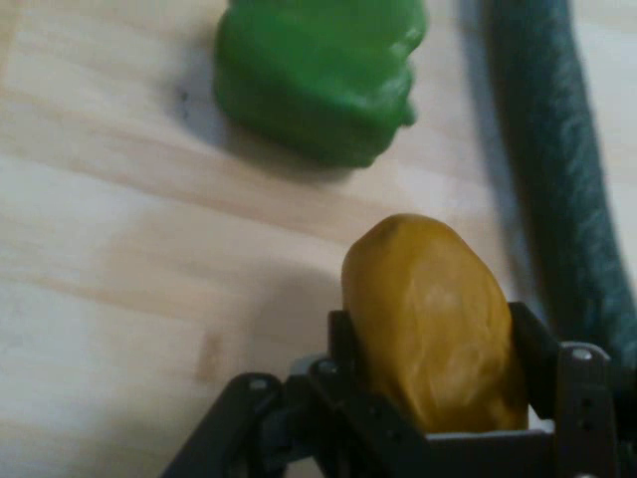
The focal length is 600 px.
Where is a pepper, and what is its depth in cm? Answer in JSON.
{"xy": [318, 75], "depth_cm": 22.7}
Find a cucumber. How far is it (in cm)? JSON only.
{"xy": [567, 180], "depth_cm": 26.2}
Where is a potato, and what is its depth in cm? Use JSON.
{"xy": [433, 318], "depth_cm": 15.5}
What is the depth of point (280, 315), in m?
0.245
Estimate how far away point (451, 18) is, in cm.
31.4
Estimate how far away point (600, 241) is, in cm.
25.3
